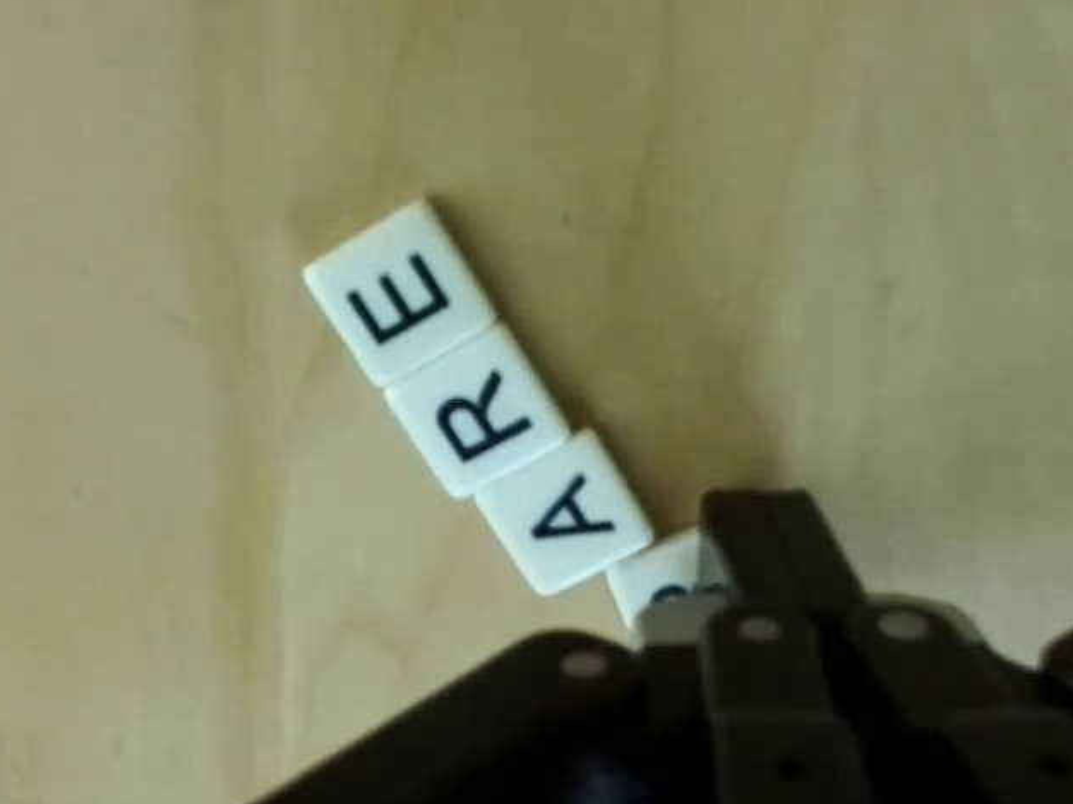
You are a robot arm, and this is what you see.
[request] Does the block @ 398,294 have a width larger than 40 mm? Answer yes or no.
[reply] no
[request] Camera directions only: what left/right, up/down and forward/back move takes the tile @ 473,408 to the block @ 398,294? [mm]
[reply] 9 left; 14 up; 5 back
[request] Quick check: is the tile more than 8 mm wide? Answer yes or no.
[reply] yes
